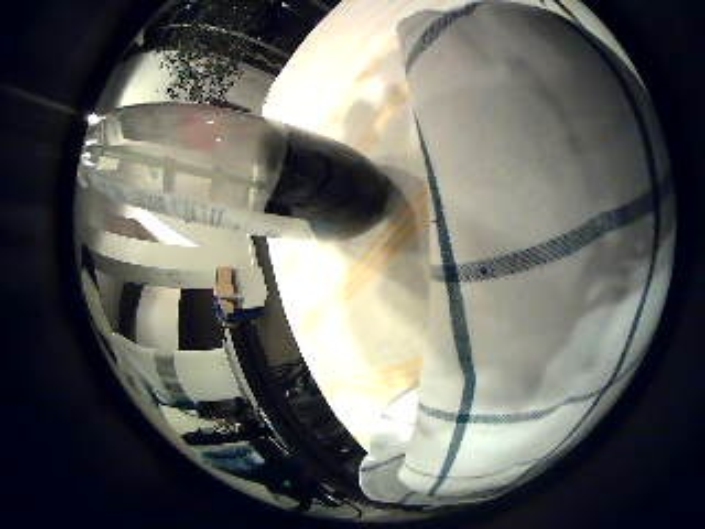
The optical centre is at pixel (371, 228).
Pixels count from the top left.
Which has the lower depth value, the spot at (x=377, y=201) or the spot at (x=228, y=276)?
Answer: The spot at (x=377, y=201).
Which has the lower depth value, the spot at (x=342, y=276) or the spot at (x=406, y=340)?
Answer: The spot at (x=406, y=340).
Which has the lower depth value, the spot at (x=410, y=113) or the spot at (x=250, y=254)?
Answer: The spot at (x=410, y=113).
Measure the spot at (x=245, y=289) to the spot at (x=406, y=340), straight line. Measure in cm.
Answer: 255.1 cm.
distance from camera to the spot at (x=245, y=289) (cm)?
Answer: 173.0 cm.
So how far is the spot at (x=342, y=276) from the spot at (x=377, y=201) (cm)?
Answer: 5.8 cm.
